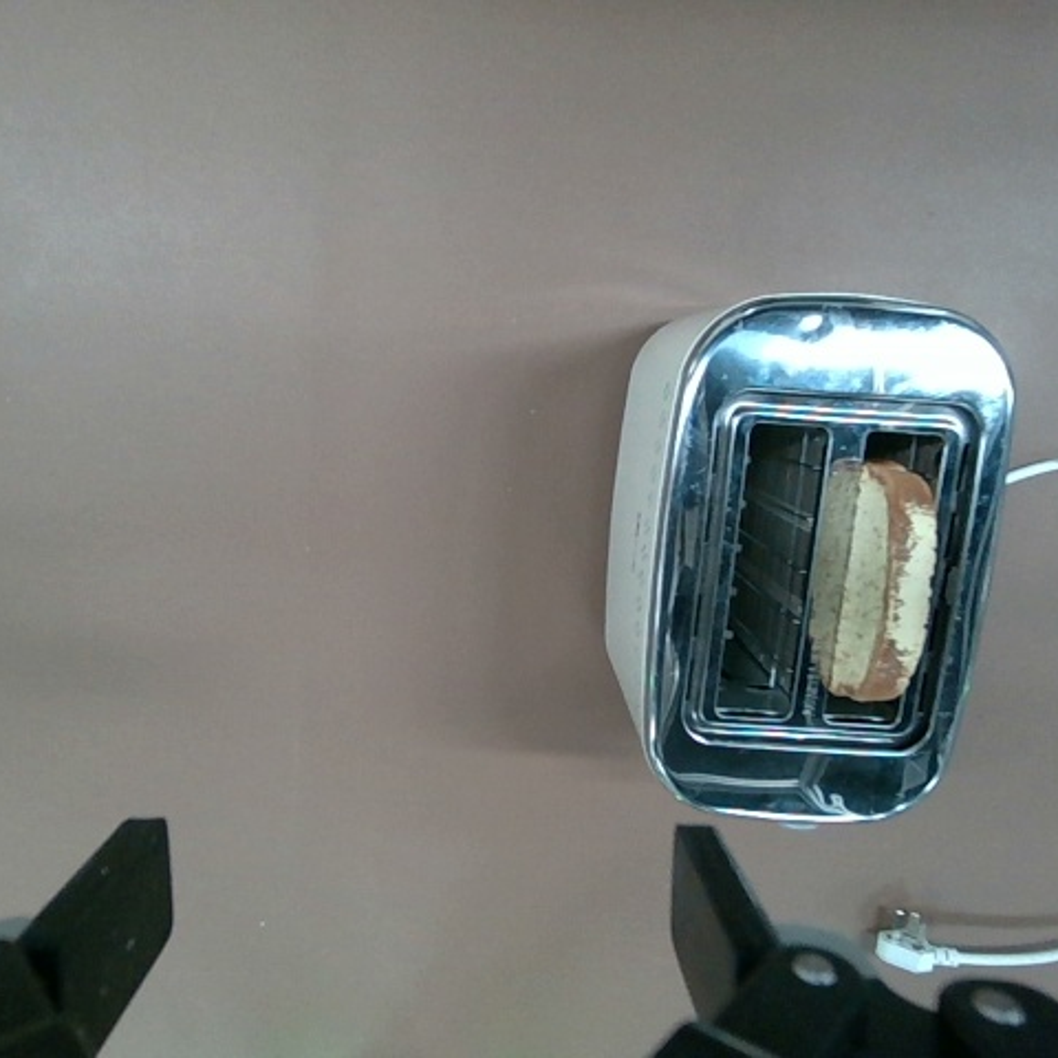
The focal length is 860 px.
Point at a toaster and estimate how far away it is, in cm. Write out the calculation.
Pixel: (752, 397)
Opposite edges: (768, 817), (833, 297)
Span in pixels = sqrt((833 - 768)**2 + (817 - 297)**2) = 524 px
Physical span ~ 24.5 cm
Depth = focal length * physical span / span in pixels = 860 * 24.5 / 524 = 40.2 cm
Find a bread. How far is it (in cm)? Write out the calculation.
Pixel: (873, 552)
Opposite edges: (855, 699), (889, 461)
Span in pixels = sqrt((889 - 855)**2 + (699 - 461)**2) = 240 px
Physical span ~ 11.0 cm
Depth = focal length * physical span / span in pixels = 860 * 11.0 / 240 = 39.4 cm
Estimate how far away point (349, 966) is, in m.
0.637
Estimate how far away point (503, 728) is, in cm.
59.8
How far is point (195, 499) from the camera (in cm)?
56.8
